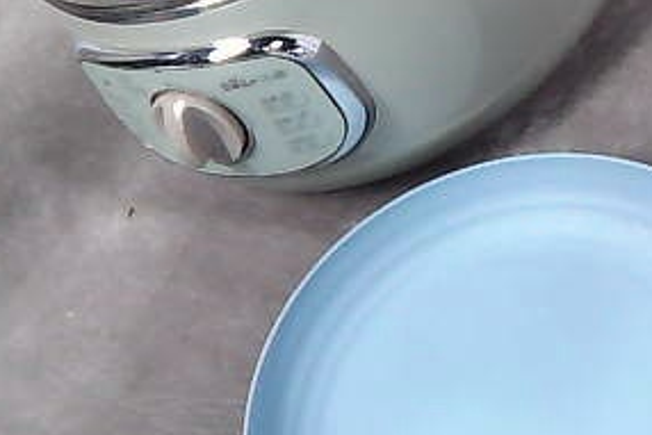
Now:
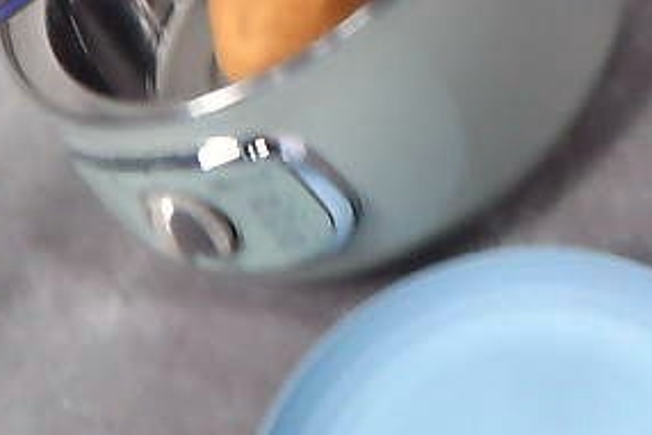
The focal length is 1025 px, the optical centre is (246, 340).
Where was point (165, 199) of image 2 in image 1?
[176, 99]
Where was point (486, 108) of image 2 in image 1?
[503, 6]
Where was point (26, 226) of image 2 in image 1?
[29, 143]
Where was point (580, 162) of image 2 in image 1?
[592, 71]
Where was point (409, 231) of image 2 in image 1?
[421, 138]
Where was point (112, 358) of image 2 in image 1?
[118, 271]
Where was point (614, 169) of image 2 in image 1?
[626, 77]
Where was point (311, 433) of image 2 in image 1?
[318, 338]
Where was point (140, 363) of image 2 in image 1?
[145, 275]
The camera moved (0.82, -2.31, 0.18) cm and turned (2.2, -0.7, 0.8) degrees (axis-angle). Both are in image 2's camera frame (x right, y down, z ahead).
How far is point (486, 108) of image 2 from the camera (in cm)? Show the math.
Same point in image 1: (503, 6)
Lens distortion: small
Corrected for the turn = (503, 6) rotated by (-2.2, 0.7, -0.8) degrees = (509, 44)
Disparity in y = 44 - 108 = -64 px
Pixels from centre = 44 - 340 = -296 px
Depth = (focal length * move down - pixels from centre * move ahead) / disparity = (1025 * (-2.31) - (-296) * 0.18) / (-64) = (-2367.75 - (-53.28)) / (-64) = -2314.47 / (-64) = 36.2 cm
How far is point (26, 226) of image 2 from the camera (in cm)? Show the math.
Same point in image 1: (29, 143)
Lens distortion: small
Corrected for the turn = (29, 143) rotated by (-2.2, 0.7, -0.8) degrees = (41, 187)
Disparity in y = 187 - 226 = -39 px
Pixels from centre = 187 - 340 = -153 px
Depth = (focal length * move down - pixels from centre * move ahead) / disparity = (1025 * (-2.31) - (-153) * 0.18) / (-39) = (-2367.75 - (-27.54)) / (-39) = -2340.21 / (-39) = 60.0 cm
